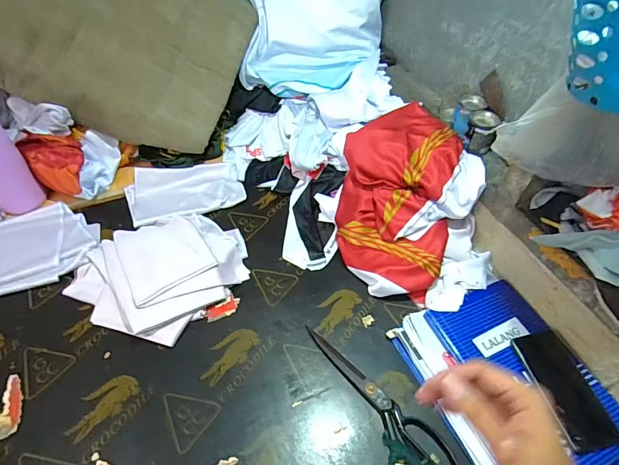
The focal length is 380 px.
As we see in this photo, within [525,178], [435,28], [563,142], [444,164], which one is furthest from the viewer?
[435,28]

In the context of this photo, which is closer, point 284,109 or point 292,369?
point 292,369

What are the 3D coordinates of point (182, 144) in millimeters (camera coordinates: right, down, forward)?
(-281, -193, 829)

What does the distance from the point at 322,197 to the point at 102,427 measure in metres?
0.557

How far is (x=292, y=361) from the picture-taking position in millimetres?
617

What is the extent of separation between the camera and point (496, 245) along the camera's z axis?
689 mm

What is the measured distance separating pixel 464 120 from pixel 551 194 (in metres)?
0.202

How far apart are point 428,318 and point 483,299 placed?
0.350 feet

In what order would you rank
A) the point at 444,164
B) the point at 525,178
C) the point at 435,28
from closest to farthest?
the point at 525,178 → the point at 444,164 → the point at 435,28

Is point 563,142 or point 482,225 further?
point 482,225

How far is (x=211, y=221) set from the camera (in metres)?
0.811

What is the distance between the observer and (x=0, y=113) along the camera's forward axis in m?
0.900

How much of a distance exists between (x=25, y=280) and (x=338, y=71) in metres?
0.760

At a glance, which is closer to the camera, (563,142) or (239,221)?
(563,142)

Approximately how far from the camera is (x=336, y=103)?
79.6 cm

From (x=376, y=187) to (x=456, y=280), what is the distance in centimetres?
22.4

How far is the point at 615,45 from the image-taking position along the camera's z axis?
315 mm

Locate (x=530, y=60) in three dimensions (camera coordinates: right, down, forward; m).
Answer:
(0.344, -0.267, 0.585)

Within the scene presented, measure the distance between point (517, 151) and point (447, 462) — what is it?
17.75 inches

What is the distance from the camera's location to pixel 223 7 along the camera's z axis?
807 millimetres

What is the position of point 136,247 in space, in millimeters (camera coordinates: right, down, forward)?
(-323, 28, 704)

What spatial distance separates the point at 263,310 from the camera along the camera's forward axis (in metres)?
0.679

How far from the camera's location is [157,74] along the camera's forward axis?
0.796m
